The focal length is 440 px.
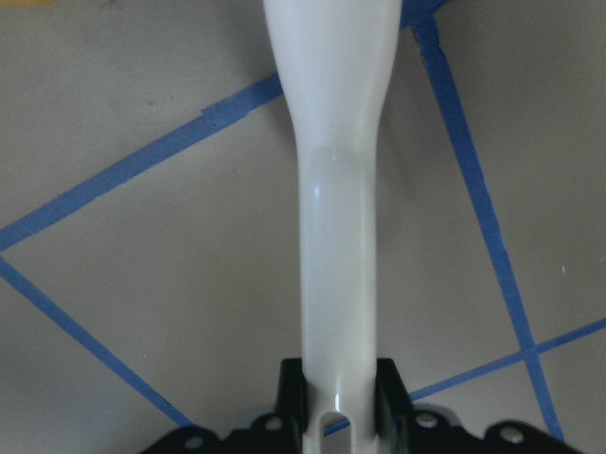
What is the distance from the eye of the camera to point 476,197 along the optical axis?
23.4cm

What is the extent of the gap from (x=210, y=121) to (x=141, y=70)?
3.5 cm

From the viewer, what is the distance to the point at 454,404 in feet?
1.091

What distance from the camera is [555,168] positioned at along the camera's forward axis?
229mm

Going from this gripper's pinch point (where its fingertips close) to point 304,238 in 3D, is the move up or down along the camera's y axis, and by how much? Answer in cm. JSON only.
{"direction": "up", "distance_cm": 5.6}

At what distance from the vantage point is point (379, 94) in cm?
11.6

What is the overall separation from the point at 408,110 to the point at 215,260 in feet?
0.422

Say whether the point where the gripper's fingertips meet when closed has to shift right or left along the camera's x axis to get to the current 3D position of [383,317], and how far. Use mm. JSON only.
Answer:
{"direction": "right", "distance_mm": 36}

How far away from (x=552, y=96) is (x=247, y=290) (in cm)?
18.9

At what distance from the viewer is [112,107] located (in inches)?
7.58

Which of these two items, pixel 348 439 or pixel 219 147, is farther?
pixel 219 147

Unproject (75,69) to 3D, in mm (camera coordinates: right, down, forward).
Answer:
(-98, -65, 182)

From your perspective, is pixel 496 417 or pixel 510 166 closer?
pixel 510 166

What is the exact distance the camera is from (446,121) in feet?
0.691

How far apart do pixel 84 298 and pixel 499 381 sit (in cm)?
28.8

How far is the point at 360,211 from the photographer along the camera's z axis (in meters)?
0.112

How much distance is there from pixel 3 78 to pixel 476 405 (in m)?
0.361

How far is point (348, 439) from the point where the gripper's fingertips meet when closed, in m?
0.033

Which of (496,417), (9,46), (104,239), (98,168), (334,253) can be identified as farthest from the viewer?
(496,417)

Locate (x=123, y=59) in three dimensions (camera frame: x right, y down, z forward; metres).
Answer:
(-0.077, -0.069, 0.183)

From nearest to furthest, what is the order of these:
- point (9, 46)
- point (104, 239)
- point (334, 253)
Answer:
point (334, 253) → point (9, 46) → point (104, 239)

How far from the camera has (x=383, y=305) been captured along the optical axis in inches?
10.62

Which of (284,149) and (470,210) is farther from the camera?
(470,210)

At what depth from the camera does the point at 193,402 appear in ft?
0.997

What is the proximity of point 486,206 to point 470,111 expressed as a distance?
0.183 ft

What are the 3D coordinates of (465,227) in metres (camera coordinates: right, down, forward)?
(0.087, 0.002, 0.244)

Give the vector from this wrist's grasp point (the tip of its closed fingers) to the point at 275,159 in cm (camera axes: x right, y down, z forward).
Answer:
(-2.7, -9.2, 5.5)
